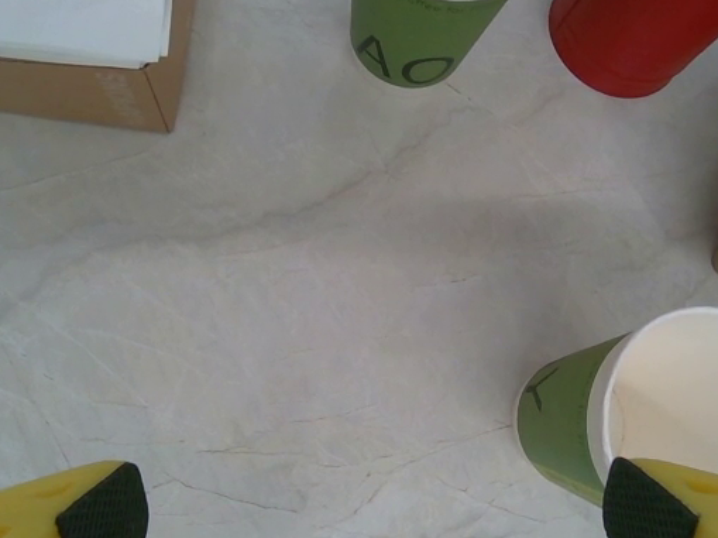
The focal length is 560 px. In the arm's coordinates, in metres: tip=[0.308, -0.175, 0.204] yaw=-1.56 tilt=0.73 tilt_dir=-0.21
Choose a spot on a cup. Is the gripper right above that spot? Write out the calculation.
Cup: at (703, 390)
Going straight down, the gripper lands at: (299, 446)
Error right in the image ≈ 0.168 m
Error up in the image ≈ 0.024 m
Image right, in the arm's axes = (cos(yaw), sin(yaw)) = (cos(-1.56), sin(-1.56)) = (0.011, -1.000)
Image up, in the arm's axes = (-sin(yaw), cos(yaw)) = (1.000, 0.011)
Move = error right · image right + error up · image up = 0.168 · (0.011, -1.000) + 0.024 · (1.000, 0.011) = (0.026, -0.168) m
Target = tip + move = (0.308, -0.175) + (0.026, -0.168) = (0.334, -0.343) m
Length of the move = √(0.026² + (-0.168)²) = 0.170 m
Lined up (within 0.02 m)? 0.170 ≥ 0.02, so no
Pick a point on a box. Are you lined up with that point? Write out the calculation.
Box: at (122, 98)
Going straight down, the gripper lands at: (299, 446)
Error right in the image ≈ -0.090 m
Error up in the image ≈ 0.159 m
Image right, in the arm's axes = (cos(yaw), sin(yaw)) = (cos(-1.56), sin(-1.56)) = (0.011, -1.000)
Image up, in the arm's axes = (-sin(yaw), cos(yaw)) = (1.000, 0.011)
Move = error right · image right + error up · image up = -0.090 · (0.011, -1.000) + 0.159 · (1.000, 0.011) = (0.158, 0.092) m
Target = tip + move = (0.308, -0.175) + (0.158, 0.092) = (0.466, -0.083) m
Length of the move = √(0.158² + 0.092²) = 0.183 m
Lined up (within 0.02 m)? 0.183 ≥ 0.02, so no
